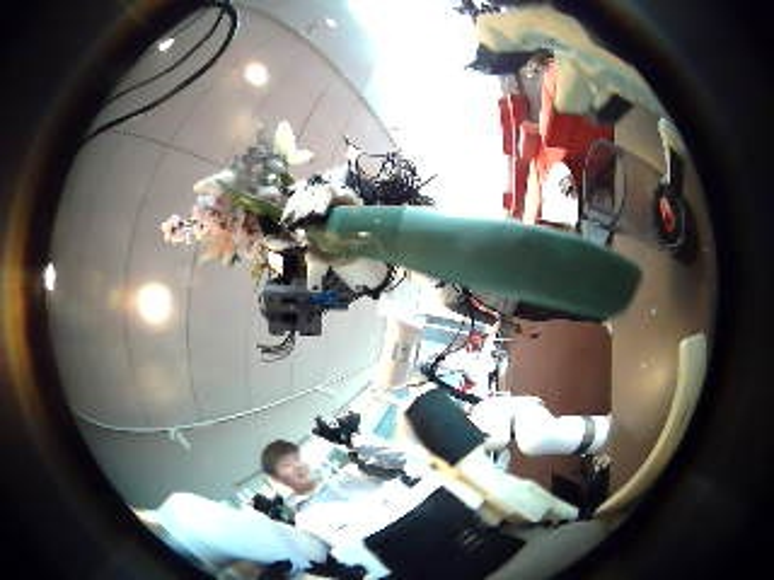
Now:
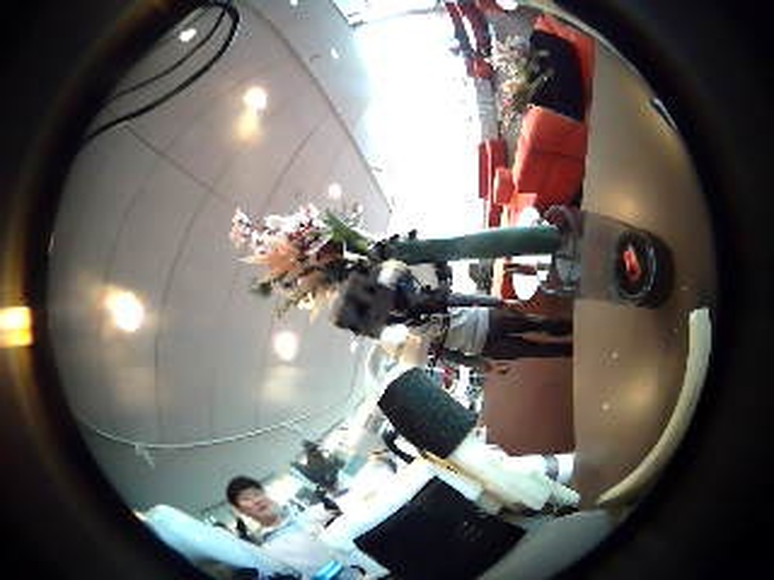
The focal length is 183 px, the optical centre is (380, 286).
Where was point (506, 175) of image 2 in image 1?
[532, 128]
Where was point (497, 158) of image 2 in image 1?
[519, 112]
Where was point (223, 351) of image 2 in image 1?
[257, 322]
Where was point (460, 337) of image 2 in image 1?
[493, 294]
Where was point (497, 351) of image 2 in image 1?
[529, 310]
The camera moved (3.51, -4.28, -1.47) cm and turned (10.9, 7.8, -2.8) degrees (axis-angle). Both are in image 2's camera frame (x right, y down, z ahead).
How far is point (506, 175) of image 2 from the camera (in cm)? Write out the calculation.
Match in image 1: (532, 128)
Lens distortion: too large to triangulate
Depth by eye ≈ 168.2 cm
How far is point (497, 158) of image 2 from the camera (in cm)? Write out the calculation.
Match in image 1: (519, 112)
Lens distortion: too large to triangulate
Depth by eye ≈ 294.6 cm
